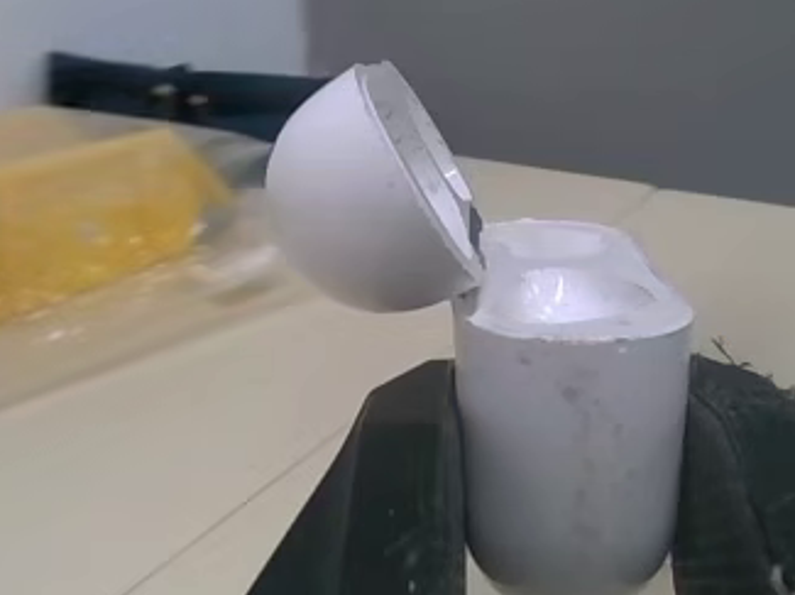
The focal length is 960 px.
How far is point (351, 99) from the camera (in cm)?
7.9
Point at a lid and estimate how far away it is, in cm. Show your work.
Pixel: (375, 221)
Edge pixels: (315, 97), (420, 307)
Apparent size = sqrt((420 - 315)^2 + (307 - 97)^2) = 235 px
True size ≈ 2.0 cm
Depth = focal length * true size / apparent size = 960 * 2.0 / 235 = 8.2 cm
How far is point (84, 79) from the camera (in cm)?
68.5
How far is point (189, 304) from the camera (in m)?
0.483
